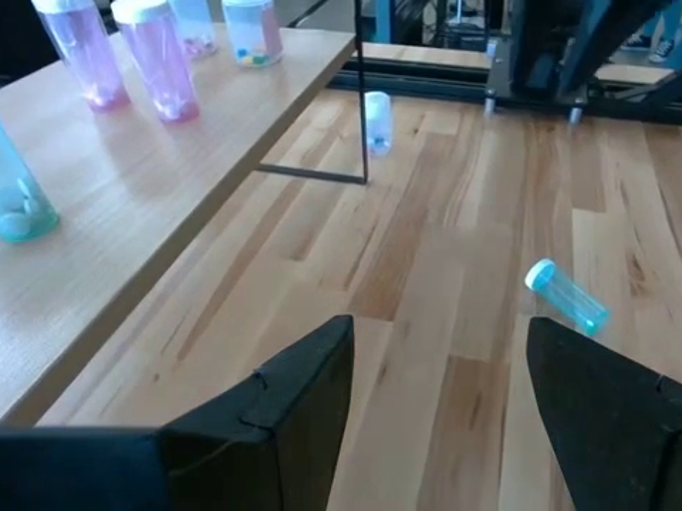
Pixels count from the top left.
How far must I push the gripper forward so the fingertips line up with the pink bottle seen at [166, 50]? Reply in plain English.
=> The axial distance from the jaws to the pink bottle seen at [166, 50] is 6.6 inches.
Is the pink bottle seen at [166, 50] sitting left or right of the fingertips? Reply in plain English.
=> Horizontally, the pink bottle seen at [166, 50] is offset from the gripper to the left.
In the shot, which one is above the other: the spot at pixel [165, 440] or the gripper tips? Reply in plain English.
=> The gripper tips appear above the spot at pixel [165, 440] in the shot.
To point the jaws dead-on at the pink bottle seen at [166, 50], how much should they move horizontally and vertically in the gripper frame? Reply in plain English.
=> In gripper coordinates, pointing the fingers straight at the pink bottle seen at [166, 50] calls for a shift of 5.5 inches to the left and 3.0 inches up.
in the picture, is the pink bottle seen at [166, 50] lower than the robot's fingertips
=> No.
